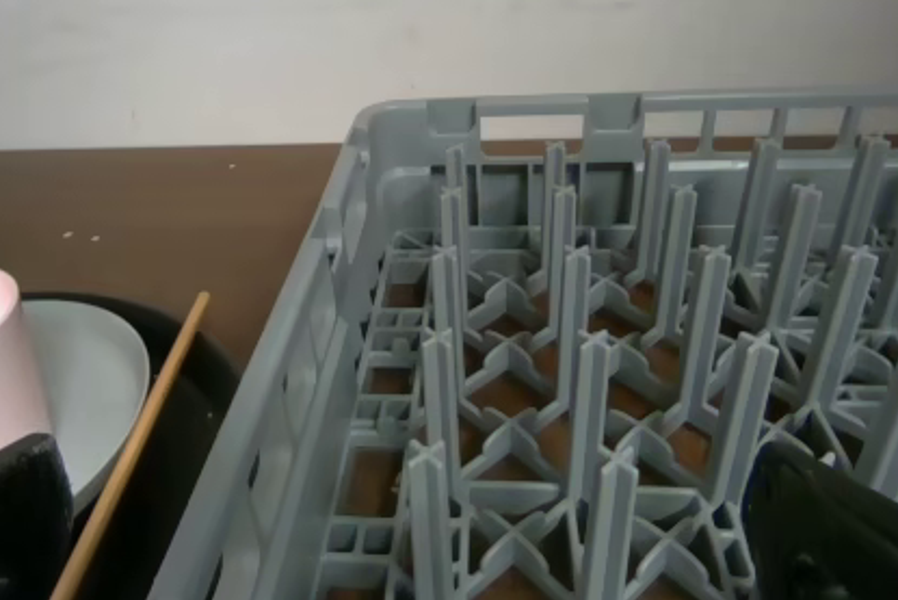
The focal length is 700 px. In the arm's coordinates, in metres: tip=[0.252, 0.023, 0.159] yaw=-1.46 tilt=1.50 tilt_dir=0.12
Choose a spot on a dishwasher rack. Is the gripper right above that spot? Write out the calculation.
Dishwasher rack: at (684, 369)
Where the gripper would land: below the image
Gap right in the image ~ 0.115 m
Gap up in the image ~ 0.171 m
Image right, in the arm's axes = (cos(yaw), sin(yaw)) = (cos(-1.46), sin(-1.46)) = (0.111, -0.994)
Image up, in the arm's axes = (-sin(yaw), cos(yaw)) = (0.994, 0.111)
Move = gap right * image right + gap up * image up = 0.115 * (0.111, -0.994) + 0.171 * (0.994, 0.111) = (0.183, -0.095) m
Target = tip + move = (0.252, 0.023) + (0.183, -0.095) = (0.435, -0.072) m
Length of the move = sqrt(0.183**2 + (-0.095)**2) = 0.206 m
Lined up (within 0.02 m)? 0.206 >= 0.02, so no
